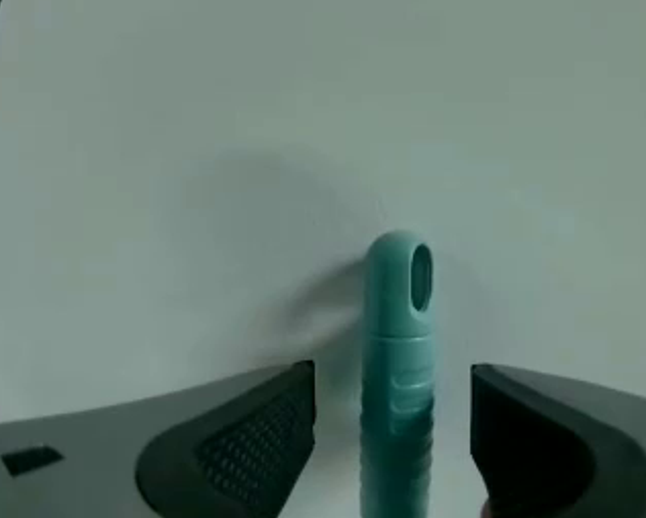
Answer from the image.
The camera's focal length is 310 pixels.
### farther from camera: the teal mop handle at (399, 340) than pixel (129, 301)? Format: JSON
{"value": false}

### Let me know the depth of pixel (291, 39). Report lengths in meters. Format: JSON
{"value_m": 0.102}

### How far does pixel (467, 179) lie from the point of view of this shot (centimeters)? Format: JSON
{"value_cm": 10.0}

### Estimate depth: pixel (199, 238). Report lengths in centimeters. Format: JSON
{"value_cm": 11.9}

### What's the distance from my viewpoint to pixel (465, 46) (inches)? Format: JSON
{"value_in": 3.7}

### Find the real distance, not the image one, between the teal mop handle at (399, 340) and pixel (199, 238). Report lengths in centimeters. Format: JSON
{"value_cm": 8.2}

